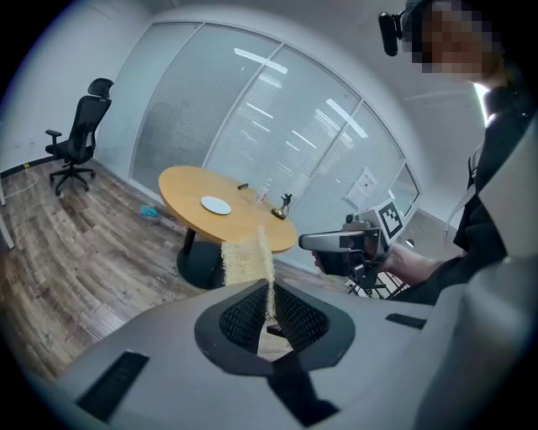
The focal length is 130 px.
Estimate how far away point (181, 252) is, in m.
1.067
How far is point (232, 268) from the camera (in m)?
0.126
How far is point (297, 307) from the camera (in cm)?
7.8
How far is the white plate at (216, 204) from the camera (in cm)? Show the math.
Actual span ≈ 16.2 cm
Edges: (201, 198), (229, 212)
Span in the image = √((229 − 201)² + (212 − 198)²) = 31 px
Depth = focal length × actual span ÷ span in the image = 130 × 16.2 ÷ 31 = 67.9 cm
